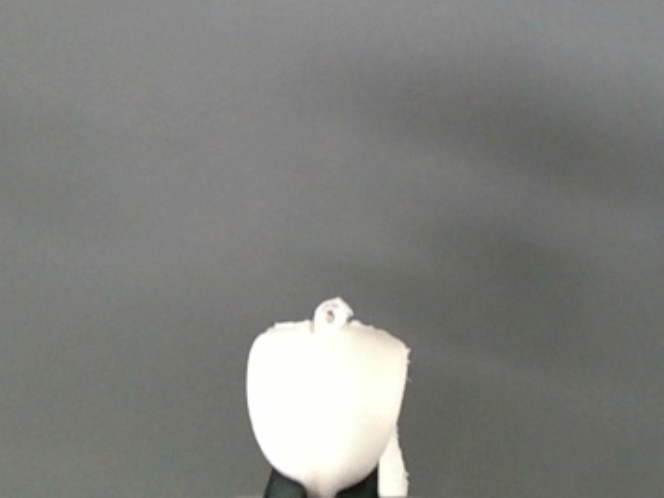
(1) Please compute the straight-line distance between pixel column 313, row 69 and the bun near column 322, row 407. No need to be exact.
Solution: It's about 0.20 m.
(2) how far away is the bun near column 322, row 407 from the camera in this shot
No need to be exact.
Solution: Roughly 0.14 m.
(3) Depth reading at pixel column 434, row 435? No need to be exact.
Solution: 0.39 m.
